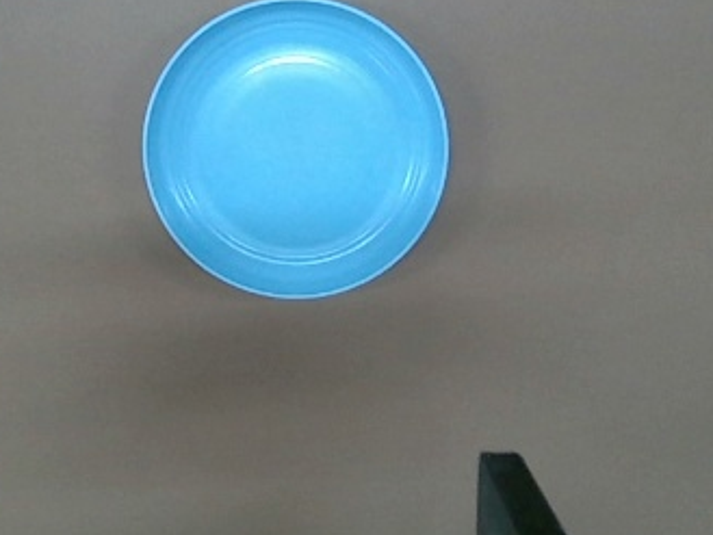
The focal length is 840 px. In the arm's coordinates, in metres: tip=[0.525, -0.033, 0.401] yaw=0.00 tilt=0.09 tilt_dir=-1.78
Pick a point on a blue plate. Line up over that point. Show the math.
Blue plate: pixel (295, 128)
Spot straight below the gripper: (281, 144)
Offset right in the image ≈ 0.009 m
Offset up in the image ≈ 0.010 m
Image right, in the arm's axes = (cos(yaw), sin(yaw)) = (cos(0.00), sin(0.00)) = (1.000, 0.000)
Image up, in the arm's axes = (-sin(yaw), cos(yaw)) = (0.000, 1.000)
Move = offset right × image right + offset up × image up = 0.009 × (1.000, 0.000) + 0.010 × (0.000, 1.000) = (0.009, 0.010) m
Target = tip + move = (0.525, -0.033) + (0.009, 0.010) = (0.534, -0.023) m
Distance to move = √(0.009² + 0.010²) = 0.013 m
Lined up before moving (within 0.02 m)? 0.013 < 0.02, so yes
